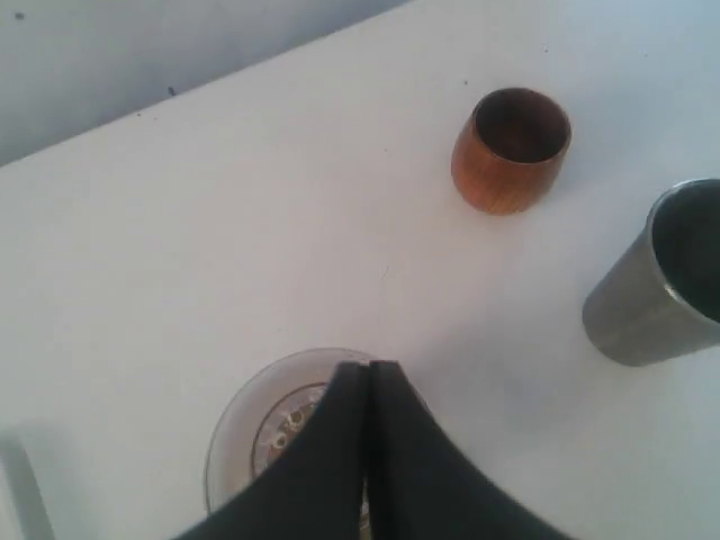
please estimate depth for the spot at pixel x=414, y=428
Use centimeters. 8.7 centimeters
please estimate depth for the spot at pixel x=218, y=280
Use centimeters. 40.7 centimeters
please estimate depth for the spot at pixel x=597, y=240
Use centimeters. 42.4 centimeters
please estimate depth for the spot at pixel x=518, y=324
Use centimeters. 39.3 centimeters
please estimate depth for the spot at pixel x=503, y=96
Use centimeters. 39.0 centimeters
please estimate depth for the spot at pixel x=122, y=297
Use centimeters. 40.0 centimeters
